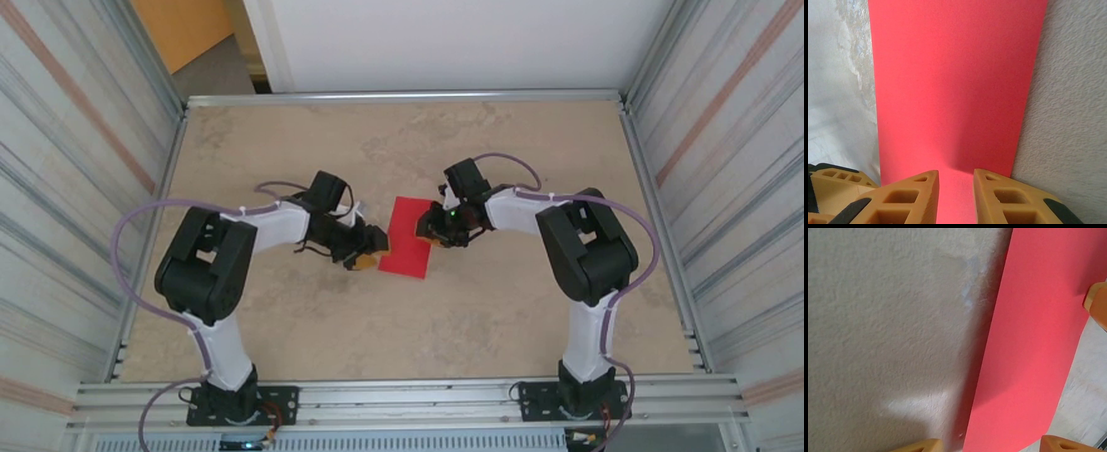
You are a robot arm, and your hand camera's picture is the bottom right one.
fingertips—the paper near (1048, 328) distance, in cm? Digits only. -> 6.8
